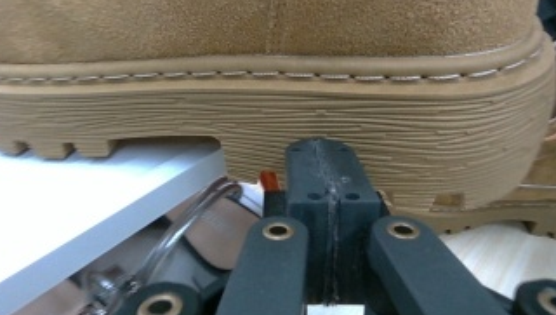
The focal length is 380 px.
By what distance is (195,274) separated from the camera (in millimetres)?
238

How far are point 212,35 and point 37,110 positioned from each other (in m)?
0.075

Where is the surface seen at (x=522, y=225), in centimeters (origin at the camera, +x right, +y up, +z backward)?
(22.1, -6.1, -33.6)

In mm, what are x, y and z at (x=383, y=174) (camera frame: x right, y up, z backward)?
(29, -5, -103)

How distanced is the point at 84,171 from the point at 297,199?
3.71 inches

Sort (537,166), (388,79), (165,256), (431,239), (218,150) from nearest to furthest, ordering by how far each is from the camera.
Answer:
(431,239), (388,79), (218,150), (165,256), (537,166)

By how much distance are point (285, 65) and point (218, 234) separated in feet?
0.581

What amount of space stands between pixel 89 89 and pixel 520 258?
0.339m

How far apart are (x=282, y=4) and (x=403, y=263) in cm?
7.6

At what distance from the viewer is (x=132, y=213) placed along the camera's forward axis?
12.3 cm

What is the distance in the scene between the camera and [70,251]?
0.111 meters

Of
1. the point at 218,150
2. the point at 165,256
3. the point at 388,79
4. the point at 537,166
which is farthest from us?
the point at 537,166

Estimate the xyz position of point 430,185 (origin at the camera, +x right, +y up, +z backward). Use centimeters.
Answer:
(4.1, -0.7, -10.0)

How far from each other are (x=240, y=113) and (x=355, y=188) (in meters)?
0.042

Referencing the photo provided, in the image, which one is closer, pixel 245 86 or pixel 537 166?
pixel 245 86

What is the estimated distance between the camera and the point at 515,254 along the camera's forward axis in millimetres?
313

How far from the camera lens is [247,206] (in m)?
0.277

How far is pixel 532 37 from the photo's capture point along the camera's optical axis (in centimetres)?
10.9

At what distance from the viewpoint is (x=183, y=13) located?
0.366ft

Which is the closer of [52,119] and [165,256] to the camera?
[52,119]

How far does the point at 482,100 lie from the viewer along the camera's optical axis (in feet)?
0.348

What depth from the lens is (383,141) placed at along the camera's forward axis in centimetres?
9.8
